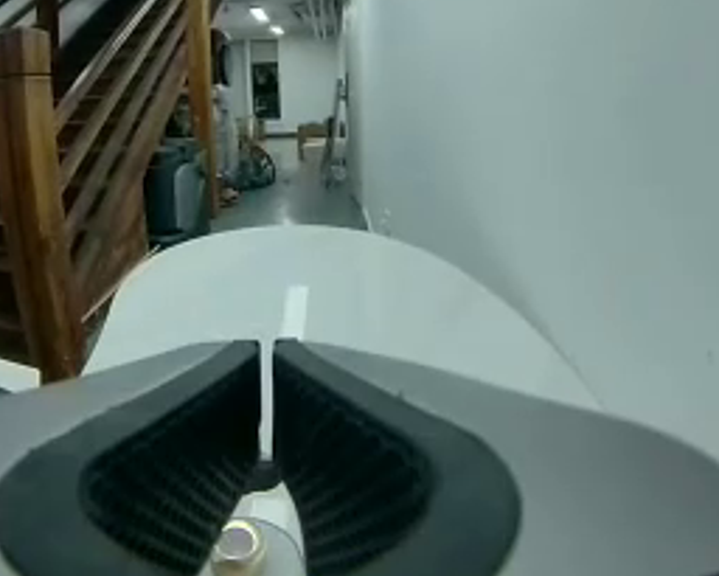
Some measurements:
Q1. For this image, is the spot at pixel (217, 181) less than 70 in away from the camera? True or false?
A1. false

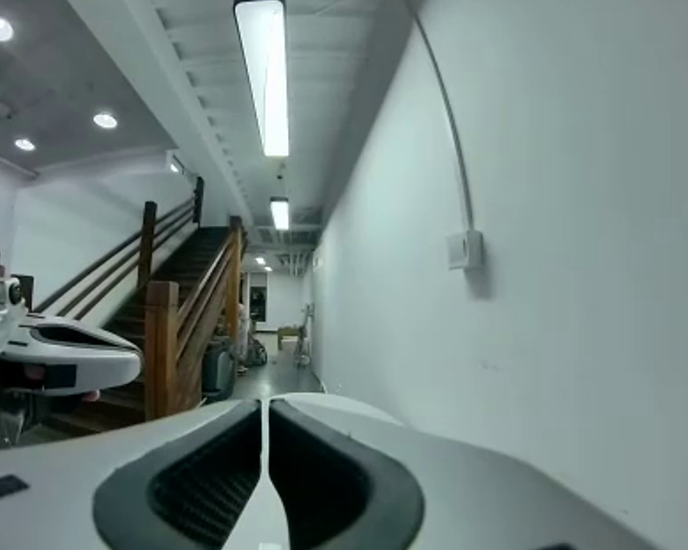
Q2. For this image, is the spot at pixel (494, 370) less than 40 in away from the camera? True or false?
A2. true

